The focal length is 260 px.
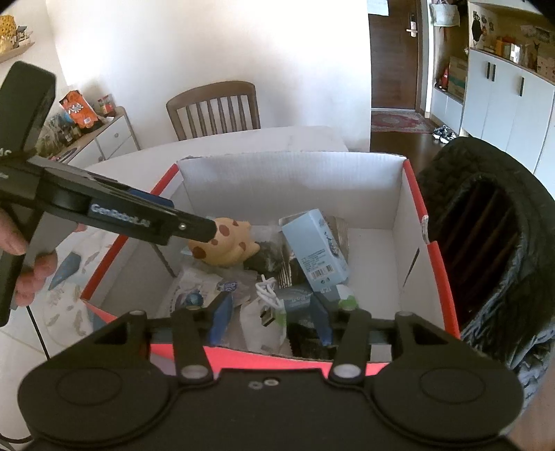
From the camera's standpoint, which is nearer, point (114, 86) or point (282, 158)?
point (282, 158)

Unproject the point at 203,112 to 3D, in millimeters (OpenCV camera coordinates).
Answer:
(-349, -635, 1175)

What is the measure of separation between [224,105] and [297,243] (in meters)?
1.163

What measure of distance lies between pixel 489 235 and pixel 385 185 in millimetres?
410

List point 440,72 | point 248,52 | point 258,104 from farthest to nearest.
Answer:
point 440,72
point 258,104
point 248,52

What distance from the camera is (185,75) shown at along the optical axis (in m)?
1.035

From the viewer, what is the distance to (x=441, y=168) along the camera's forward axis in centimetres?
51.3

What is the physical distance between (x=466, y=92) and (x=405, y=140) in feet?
2.632

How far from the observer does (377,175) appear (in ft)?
0.874

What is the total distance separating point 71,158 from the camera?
793mm

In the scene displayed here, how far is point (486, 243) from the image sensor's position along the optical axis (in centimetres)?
44.9

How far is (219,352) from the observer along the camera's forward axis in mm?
133

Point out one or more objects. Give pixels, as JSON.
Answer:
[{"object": "white cable", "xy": [269, 295]}]

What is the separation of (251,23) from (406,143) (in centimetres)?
172.7

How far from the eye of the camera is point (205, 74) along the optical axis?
1.038 metres

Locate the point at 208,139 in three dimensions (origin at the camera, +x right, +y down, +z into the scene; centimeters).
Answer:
(-16.1, -25.0, 61.1)

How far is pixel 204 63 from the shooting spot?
39.22 inches
